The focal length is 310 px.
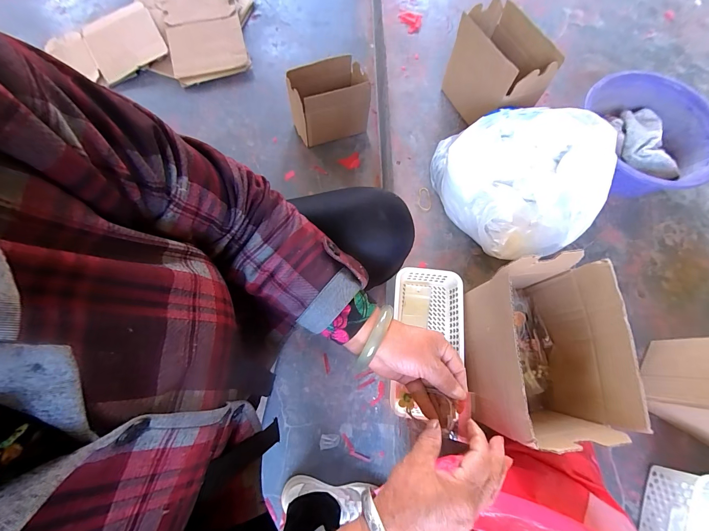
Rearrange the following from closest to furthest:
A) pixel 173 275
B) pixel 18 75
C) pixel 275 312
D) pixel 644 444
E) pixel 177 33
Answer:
1. pixel 18 75
2. pixel 173 275
3. pixel 275 312
4. pixel 644 444
5. pixel 177 33

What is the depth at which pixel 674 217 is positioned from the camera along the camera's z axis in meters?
0.698

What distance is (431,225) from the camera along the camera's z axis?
0.689 meters

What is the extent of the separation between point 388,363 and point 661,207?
80.0 cm

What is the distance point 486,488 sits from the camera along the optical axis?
10.72 inches

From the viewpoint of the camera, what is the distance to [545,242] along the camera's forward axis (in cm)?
58.8

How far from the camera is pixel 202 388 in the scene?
0.766 ft

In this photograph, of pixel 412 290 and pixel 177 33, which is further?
pixel 177 33

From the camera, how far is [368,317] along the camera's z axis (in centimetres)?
32.0

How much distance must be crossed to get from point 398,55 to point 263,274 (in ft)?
2.631

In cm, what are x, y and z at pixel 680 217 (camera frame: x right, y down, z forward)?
(73.8, -10.9, 69.9)

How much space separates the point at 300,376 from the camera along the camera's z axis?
760 mm

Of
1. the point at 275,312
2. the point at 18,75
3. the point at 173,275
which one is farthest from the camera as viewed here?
the point at 275,312

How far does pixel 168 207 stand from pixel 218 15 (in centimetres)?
121.6

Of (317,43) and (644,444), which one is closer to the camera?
(644,444)

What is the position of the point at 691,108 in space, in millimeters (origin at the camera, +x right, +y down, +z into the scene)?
(750, -349, 686)

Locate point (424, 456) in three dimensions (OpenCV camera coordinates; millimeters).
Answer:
(63, 173, 280)

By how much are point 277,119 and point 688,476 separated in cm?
125.0

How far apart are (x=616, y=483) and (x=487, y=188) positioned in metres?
0.571

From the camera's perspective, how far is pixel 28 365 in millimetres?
132

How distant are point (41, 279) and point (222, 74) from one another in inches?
43.96

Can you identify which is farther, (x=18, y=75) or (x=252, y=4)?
(x=252, y=4)

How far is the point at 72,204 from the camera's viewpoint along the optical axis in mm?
170
